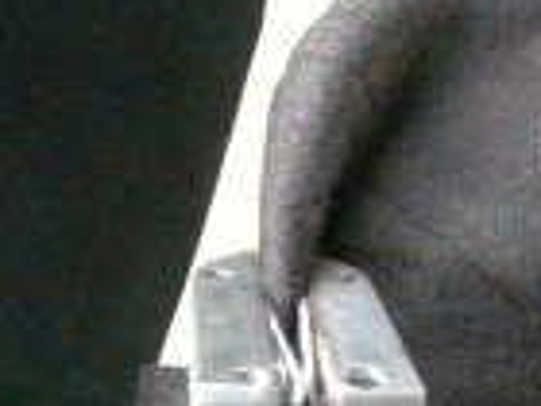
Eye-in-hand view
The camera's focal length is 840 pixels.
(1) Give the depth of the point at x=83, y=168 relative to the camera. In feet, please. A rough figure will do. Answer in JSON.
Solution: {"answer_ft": 5}
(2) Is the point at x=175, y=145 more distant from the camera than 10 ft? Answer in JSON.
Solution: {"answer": false}
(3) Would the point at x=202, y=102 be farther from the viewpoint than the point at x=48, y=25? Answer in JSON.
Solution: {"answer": true}
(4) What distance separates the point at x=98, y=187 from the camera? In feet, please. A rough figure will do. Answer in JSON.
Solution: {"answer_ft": 5}
